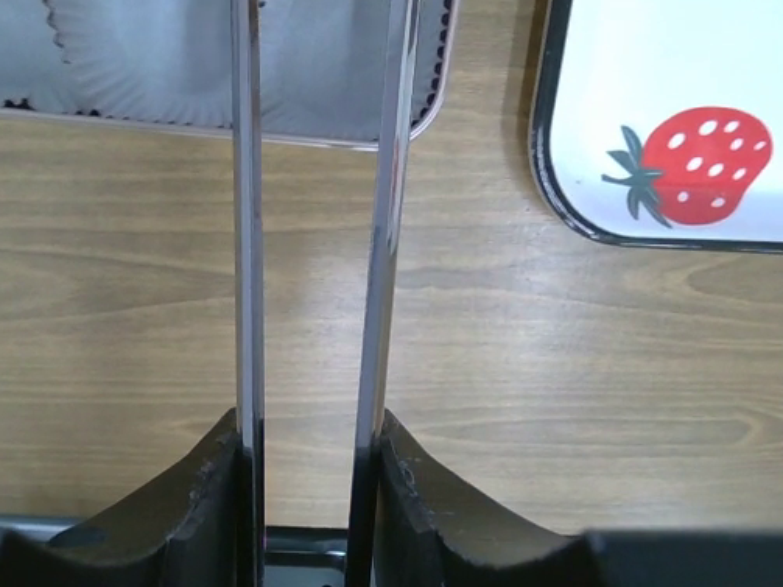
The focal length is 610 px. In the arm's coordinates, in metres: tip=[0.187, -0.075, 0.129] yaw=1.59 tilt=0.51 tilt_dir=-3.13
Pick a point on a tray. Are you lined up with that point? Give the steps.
Tray: at (670, 140)
Where the gripper would land: (311, 286)
Offset right in the image ≈ 0.142 m
Offset up in the image ≈ 0.059 m
Image right, in the arm's axes = (cos(yaw), sin(yaw)) = (cos(1.59), sin(1.59)) = (-0.019, 1.000)
Image up, in the arm's axes = (-sin(yaw), cos(yaw)) = (-1.000, -0.019)
Move = offset right × image right + offset up × image up = 0.142 × (-0.019, 1.000) + 0.059 × (-1.000, -0.019) = (-0.062, 0.141) m
Goal = tip + move = (0.187, -0.075) + (-0.062, 0.141) = (0.125, 0.066) m
Distance to move = √((-0.062)² + 0.141²) = 0.154 m
Lined up (within 0.02 m)? 0.154 ≥ 0.02, so no
